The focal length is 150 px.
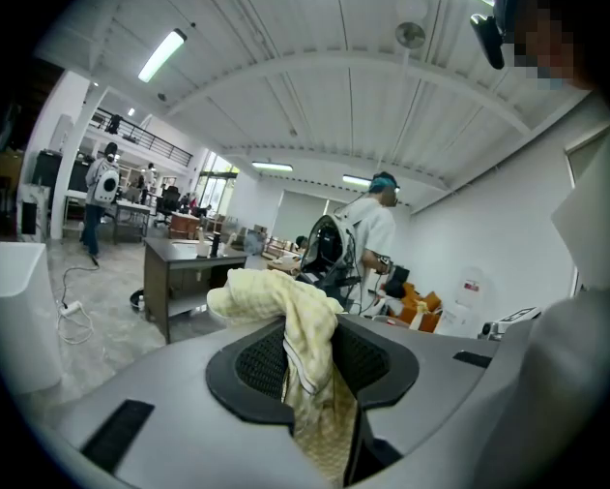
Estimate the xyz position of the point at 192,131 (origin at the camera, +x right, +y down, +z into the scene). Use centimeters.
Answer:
(-253.1, -255.0, 232.7)

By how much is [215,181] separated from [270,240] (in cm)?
313.9

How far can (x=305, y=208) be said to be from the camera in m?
4.520

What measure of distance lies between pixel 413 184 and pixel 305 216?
303.3 cm

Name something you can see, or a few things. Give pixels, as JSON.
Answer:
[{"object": "cloth", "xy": [306, 326]}]

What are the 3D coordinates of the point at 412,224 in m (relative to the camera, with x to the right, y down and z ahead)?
(3.212, -0.614, 3.780)

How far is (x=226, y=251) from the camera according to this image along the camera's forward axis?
3.727 ft

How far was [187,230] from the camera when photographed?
2.944 metres

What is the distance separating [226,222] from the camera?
4.694m

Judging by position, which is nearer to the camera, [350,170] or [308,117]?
[308,117]

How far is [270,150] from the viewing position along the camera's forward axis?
3.014 m

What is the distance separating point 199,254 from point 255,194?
4440 mm

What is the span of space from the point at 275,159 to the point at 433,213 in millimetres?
4164

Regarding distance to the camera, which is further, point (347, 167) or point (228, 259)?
point (347, 167)

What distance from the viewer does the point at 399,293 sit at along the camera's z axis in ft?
9.138

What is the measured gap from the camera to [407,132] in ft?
4.783

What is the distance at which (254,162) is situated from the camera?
129.91 inches

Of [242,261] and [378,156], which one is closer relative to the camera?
[242,261]
